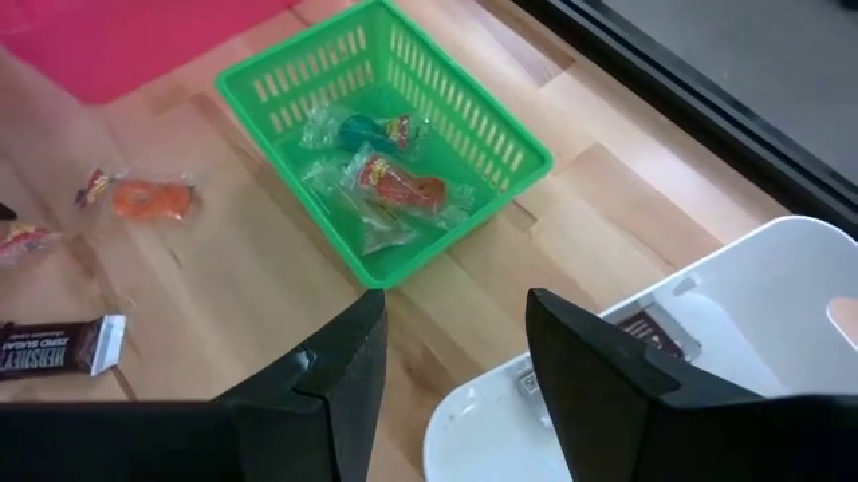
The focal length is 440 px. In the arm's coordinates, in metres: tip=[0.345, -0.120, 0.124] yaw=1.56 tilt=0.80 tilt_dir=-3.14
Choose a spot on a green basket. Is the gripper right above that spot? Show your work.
Green basket: pixel (365, 62)
Going straight down, the gripper lands at: (452, 382)
Error right in the image ≈ -0.053 m
Error up in the image ≈ 0.195 m
Image right, in the arm's axes = (cos(yaw), sin(yaw)) = (cos(1.56), sin(1.56)) = (0.011, 1.000)
Image up, in the arm's axes = (-sin(yaw), cos(yaw)) = (-1.000, 0.011)
Move = error right × image right + error up × image up = -0.053 × (0.011, 1.000) + 0.195 × (-1.000, 0.011) = (-0.196, -0.051) m
Goal = tip + move = (0.345, -0.120) + (-0.196, -0.051) = (0.149, -0.171) m
Distance to move = √((-0.196)² + (-0.051)²) = 0.203 m
Lined up (within 0.02 m)? 0.203 ≥ 0.02, so no
